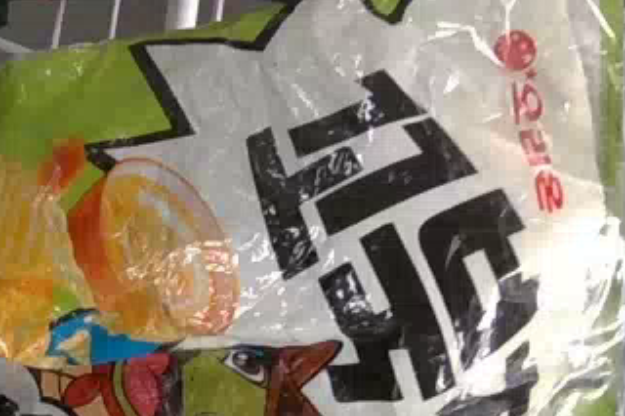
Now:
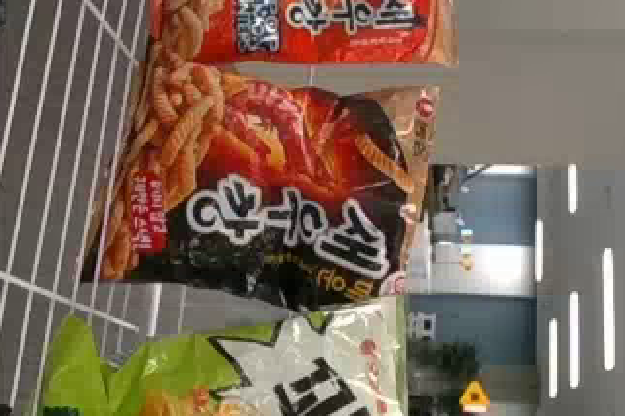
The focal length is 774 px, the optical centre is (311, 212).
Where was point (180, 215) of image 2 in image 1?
out of view
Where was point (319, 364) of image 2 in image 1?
[373, 86]
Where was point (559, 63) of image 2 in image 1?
out of view
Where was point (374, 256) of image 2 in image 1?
out of view
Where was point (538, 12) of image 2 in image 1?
out of view
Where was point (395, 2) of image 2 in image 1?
out of view
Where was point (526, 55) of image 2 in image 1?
out of view
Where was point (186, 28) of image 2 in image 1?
out of view
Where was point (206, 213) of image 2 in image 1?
out of view
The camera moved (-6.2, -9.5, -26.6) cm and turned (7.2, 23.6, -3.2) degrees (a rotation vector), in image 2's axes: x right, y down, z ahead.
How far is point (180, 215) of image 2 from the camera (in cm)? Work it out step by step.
In image 1: out of view, so can't triangulate
Depth by eye ≈ 46.2 cm
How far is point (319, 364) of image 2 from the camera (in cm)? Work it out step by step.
In image 1: (373, 86)
Lens distortion: small
With the camera's turn undone = (373, 86) rotated by (-7.2, -23.6, 3.2) degrees = (50, 176)
Disparity in x = 50 - 319 = -269 px
Pixels from centre = 50 - 311 = -261 px
Depth = (focal length * move right - pixels from centre * move ahead) / disparity = (774 * (-6.2) - (-261) * (-26.6)) / (-269) = (-4798.8 - 6942.6) / (-269) = -11741.4 / (-269) = 43.6 cm
